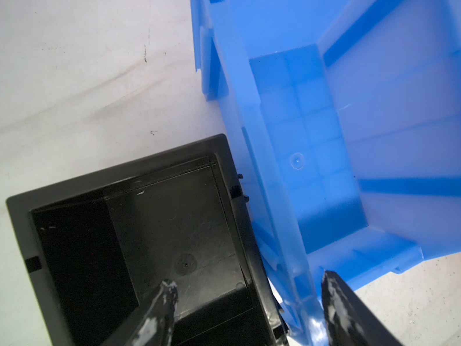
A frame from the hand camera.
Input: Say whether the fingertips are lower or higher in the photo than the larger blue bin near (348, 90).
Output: Lower
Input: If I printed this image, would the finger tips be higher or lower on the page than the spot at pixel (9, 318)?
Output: Higher
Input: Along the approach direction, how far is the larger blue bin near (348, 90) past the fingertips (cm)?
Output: About 15.0 centimeters
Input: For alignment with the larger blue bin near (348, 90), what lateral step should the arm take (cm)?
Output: 11.1 centimeters right
